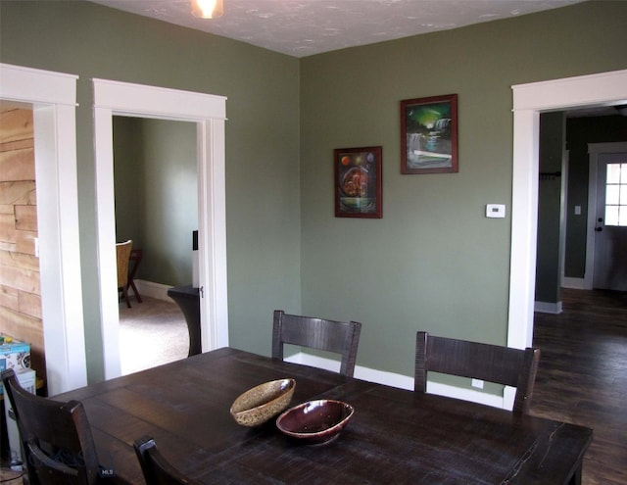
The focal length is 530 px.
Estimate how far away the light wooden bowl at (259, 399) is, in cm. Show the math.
Endpoints: (233, 418), (296, 383)
Real size ≈ 23.1 cm
Size in the image = sqrt((296 - 233)^2 + (418 - 383)^2) = 72 px
Depth = focal length * real size / size in the image = 530 * 23.1 / 72 = 170.0 cm
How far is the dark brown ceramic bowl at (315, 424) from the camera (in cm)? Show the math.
Endpoints: (275, 421), (353, 416)
Real size ≈ 24.1 cm
Size in the image = sqrt((353 - 275)^2 + (421 - 416)^2) = 78 px
Depth = focal length * real size / size in the image = 530 * 24.1 / 78 = 163.8 cm
